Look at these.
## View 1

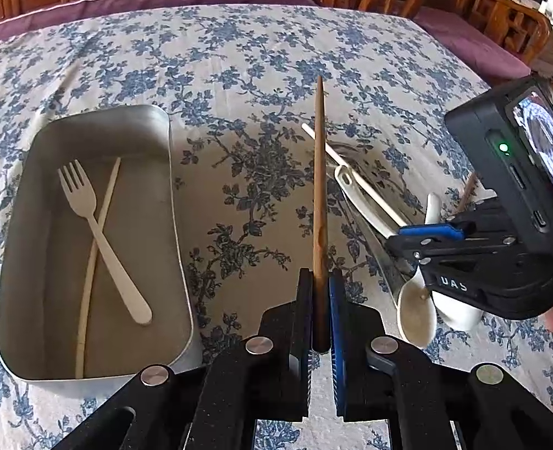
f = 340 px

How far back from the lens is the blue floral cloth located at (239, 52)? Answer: 427 millimeters
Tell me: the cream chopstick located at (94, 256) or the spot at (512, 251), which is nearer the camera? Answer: the spot at (512, 251)
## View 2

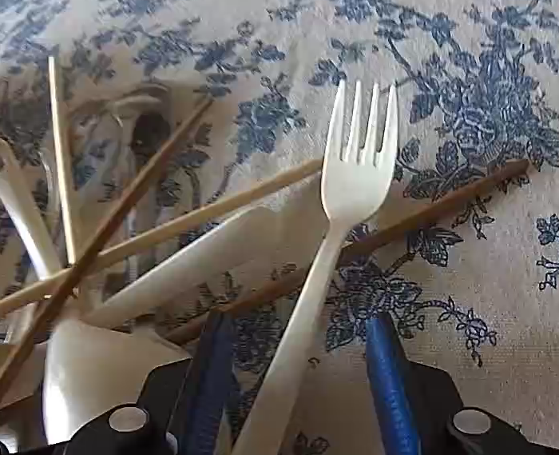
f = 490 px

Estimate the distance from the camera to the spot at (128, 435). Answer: 74 millimeters
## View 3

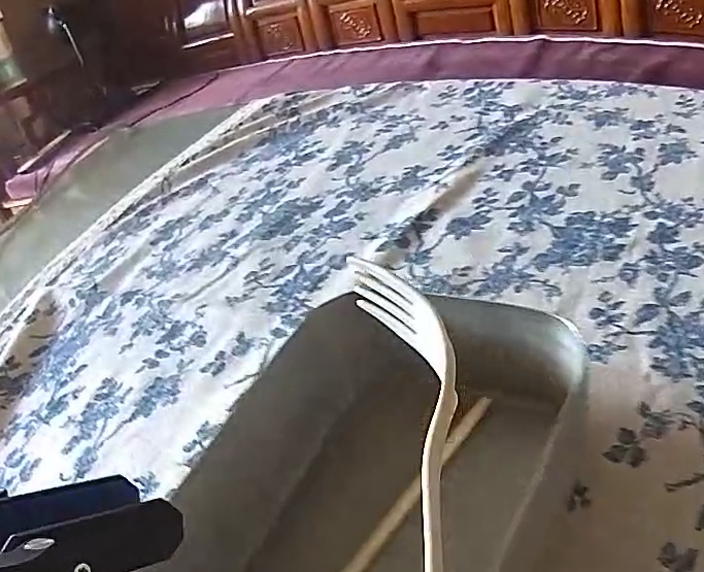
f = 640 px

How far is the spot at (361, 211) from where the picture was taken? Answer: 459 millimeters
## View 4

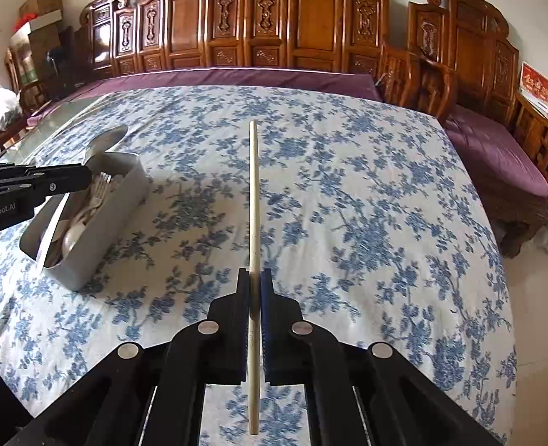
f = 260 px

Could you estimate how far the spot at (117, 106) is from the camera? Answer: 591 millimeters
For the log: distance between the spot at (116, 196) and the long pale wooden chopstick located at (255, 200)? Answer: 221 millimeters
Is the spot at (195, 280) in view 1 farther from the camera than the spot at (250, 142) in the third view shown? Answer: no
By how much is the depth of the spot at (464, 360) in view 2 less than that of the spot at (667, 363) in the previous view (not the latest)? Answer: 130 millimeters
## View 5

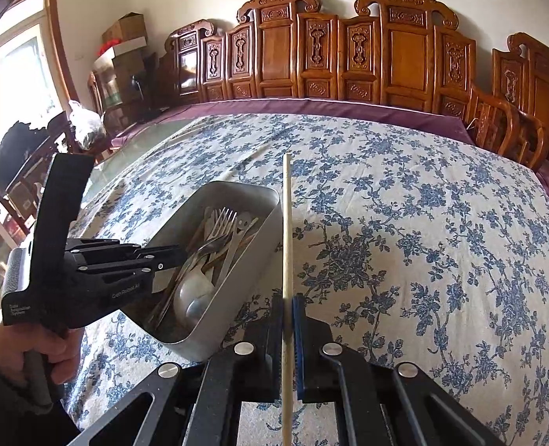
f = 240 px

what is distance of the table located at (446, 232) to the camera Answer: 265 millimeters
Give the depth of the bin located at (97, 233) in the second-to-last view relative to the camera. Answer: 255 millimeters
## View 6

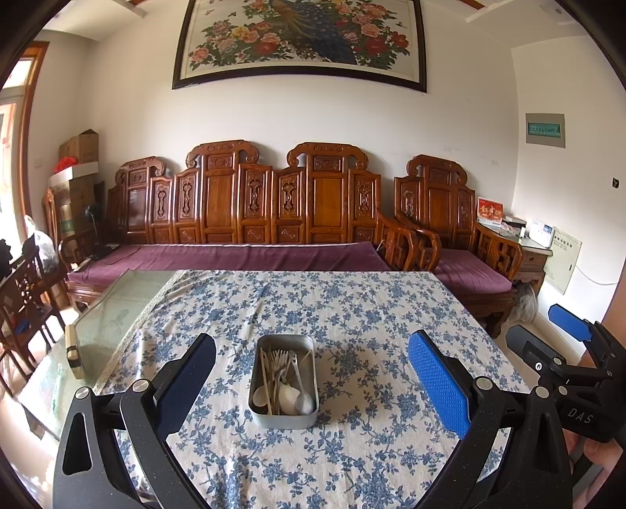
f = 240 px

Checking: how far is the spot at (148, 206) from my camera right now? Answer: 1422 millimeters
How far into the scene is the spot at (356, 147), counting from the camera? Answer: 1392 millimeters
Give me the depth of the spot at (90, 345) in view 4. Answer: 198 millimeters
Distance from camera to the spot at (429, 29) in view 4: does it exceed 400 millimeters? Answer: yes
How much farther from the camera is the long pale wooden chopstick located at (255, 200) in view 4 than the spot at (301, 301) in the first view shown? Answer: 55 millimeters
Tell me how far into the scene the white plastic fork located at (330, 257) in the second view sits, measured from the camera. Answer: 150 millimeters
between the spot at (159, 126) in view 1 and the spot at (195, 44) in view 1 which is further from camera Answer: the spot at (195, 44) in view 1
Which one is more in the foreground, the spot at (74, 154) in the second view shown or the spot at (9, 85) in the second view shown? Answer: the spot at (74, 154) in the second view shown
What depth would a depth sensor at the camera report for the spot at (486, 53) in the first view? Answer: 848 millimeters
